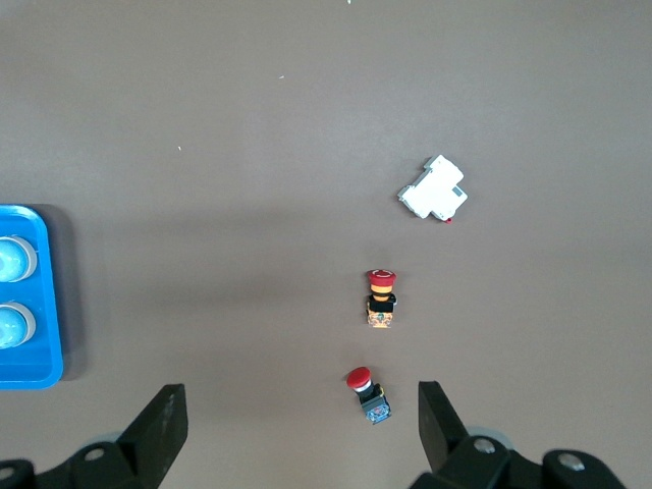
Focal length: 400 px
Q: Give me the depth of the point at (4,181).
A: around 21.1 inches
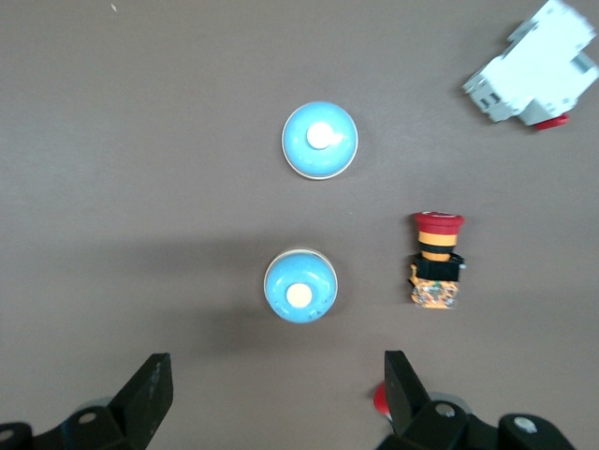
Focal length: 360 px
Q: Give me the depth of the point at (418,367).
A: around 12.8 inches
